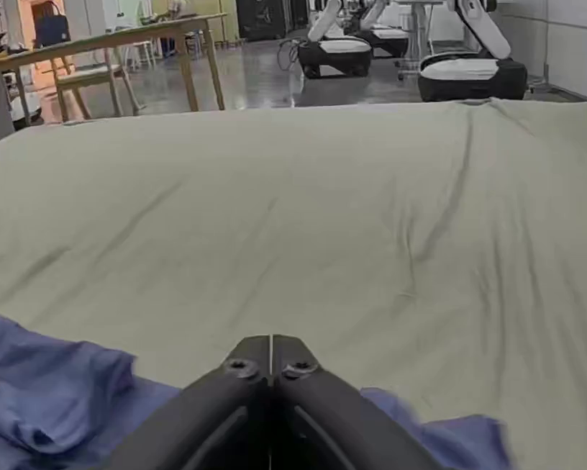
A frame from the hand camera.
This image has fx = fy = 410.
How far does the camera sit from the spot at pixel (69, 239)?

0.552 m

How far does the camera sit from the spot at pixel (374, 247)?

0.487 m

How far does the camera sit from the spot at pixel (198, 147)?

0.878 m

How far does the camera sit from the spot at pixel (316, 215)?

0.569 m

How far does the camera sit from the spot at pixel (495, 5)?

2.119 m

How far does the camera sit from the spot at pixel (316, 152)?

0.785 m

